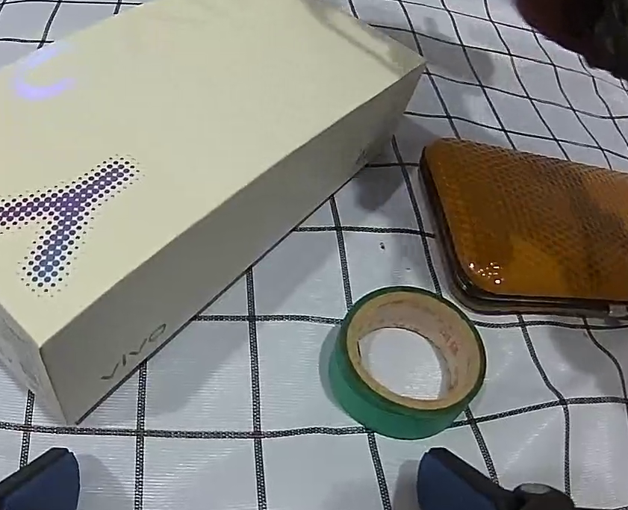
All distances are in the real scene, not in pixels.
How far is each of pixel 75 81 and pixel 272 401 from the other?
0.12 m

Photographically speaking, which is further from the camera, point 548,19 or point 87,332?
point 548,19

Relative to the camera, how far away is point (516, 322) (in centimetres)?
20.1

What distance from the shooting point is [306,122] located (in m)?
0.17

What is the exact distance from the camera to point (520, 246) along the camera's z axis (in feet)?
0.67

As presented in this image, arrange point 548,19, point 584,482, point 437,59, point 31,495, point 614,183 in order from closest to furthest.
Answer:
point 31,495 → point 548,19 → point 584,482 → point 614,183 → point 437,59

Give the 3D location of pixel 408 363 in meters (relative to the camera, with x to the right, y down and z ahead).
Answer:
(0.032, 0.035, 0.181)

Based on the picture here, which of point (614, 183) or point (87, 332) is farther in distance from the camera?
point (614, 183)

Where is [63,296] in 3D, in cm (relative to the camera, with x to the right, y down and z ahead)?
(-5.4, 0.8, 11.2)

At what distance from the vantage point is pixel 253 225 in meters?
0.17

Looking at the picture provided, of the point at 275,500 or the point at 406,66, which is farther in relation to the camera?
the point at 406,66

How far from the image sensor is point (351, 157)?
0.21 meters

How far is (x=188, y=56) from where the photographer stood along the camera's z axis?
0.17 metres

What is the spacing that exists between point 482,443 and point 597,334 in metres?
0.08

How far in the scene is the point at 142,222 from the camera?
0.13 m

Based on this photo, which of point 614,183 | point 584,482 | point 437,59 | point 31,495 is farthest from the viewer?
point 437,59

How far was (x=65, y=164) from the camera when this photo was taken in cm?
13.3

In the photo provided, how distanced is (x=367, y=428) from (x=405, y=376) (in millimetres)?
24

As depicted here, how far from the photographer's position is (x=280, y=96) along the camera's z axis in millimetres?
171

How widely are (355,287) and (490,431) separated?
0.225ft

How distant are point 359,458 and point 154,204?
9.1cm

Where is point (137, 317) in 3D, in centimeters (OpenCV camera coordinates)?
(-4.5, 1.6, 13.7)

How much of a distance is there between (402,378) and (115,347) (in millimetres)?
91
